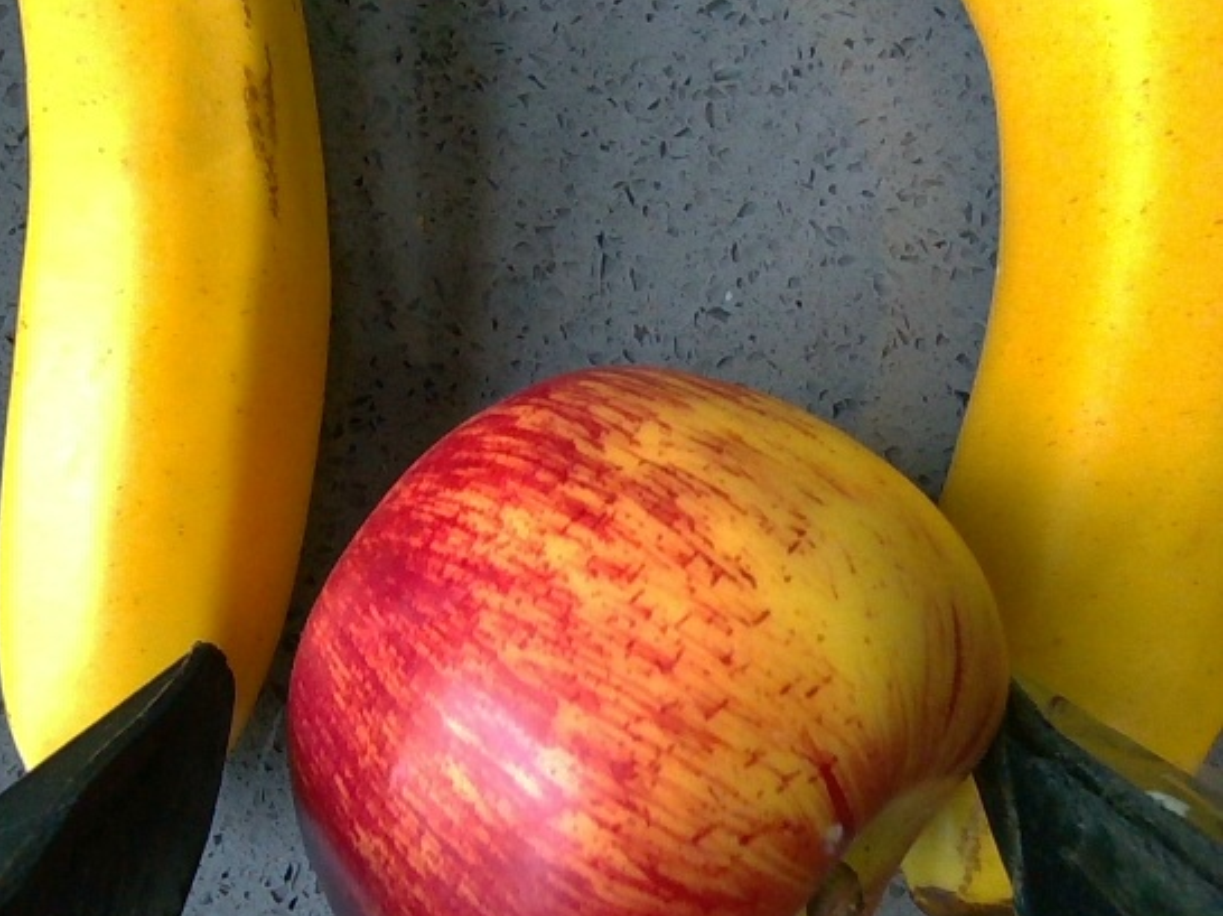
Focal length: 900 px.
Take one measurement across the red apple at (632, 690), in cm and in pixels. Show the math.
True size ≈ 7.0 cm
Edge pixels: (290, 690), (1006, 690)
Size in pixels = 1006 - 290 = 716 px
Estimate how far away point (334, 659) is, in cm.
8.4
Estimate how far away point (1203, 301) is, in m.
0.111
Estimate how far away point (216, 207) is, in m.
0.104
